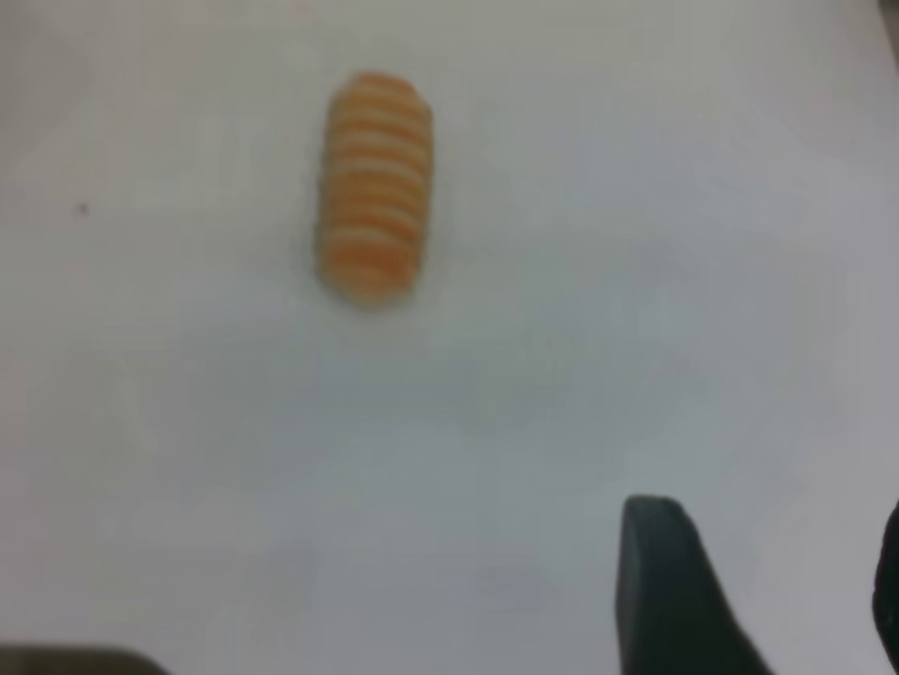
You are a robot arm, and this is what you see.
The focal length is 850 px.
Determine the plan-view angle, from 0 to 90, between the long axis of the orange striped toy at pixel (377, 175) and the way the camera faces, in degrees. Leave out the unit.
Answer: 4
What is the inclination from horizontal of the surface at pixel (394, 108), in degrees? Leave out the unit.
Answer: 14
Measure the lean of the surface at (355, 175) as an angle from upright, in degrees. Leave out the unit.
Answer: 79
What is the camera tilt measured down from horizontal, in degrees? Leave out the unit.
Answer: 63
